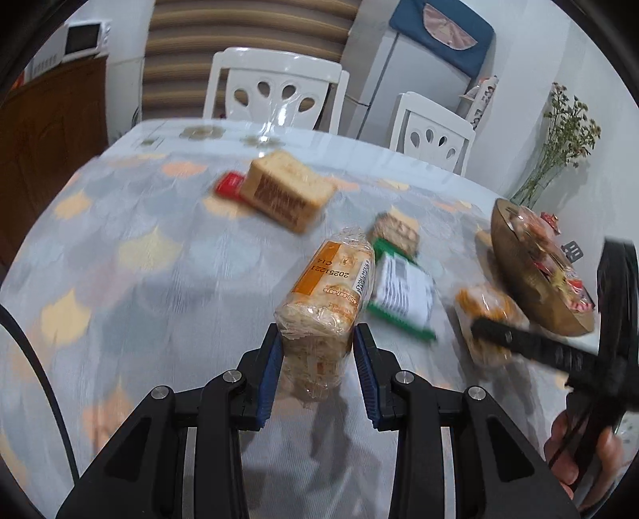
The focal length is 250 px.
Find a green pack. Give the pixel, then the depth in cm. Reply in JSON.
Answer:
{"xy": [403, 296], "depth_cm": 17.6}

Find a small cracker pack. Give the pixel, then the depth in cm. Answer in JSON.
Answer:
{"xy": [397, 232], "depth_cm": 23.5}

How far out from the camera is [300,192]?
0.641ft

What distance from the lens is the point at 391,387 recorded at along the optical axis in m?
0.072

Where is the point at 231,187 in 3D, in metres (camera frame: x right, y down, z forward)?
(-0.083, -0.077, 0.217)

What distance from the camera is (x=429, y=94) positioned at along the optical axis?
2.811 feet

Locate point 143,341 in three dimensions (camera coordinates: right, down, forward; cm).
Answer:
(-10.5, 4.5, 11.7)

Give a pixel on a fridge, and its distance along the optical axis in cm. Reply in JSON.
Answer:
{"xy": [407, 80], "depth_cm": 80.8}

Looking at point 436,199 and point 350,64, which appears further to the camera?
point 350,64

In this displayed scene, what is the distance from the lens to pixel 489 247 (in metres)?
0.319

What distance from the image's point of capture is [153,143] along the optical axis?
0.978 ft

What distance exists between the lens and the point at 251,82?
47.5cm

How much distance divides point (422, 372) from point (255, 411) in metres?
0.137

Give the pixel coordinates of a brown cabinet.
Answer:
[52,120]

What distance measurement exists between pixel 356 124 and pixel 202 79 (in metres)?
1.046

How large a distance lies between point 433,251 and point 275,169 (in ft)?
0.637

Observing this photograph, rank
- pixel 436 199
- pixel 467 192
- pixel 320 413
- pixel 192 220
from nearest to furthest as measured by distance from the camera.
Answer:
1. pixel 320 413
2. pixel 192 220
3. pixel 436 199
4. pixel 467 192

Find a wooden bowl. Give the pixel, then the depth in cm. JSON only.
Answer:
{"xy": [519, 280], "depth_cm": 21.8}

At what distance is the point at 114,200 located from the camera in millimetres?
180

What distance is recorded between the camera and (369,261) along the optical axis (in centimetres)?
13.4

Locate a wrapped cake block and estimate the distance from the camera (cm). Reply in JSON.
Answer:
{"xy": [286, 192], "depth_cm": 19.6}

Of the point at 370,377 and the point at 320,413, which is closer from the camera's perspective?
the point at 370,377

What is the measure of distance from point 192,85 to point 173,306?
1.656 metres
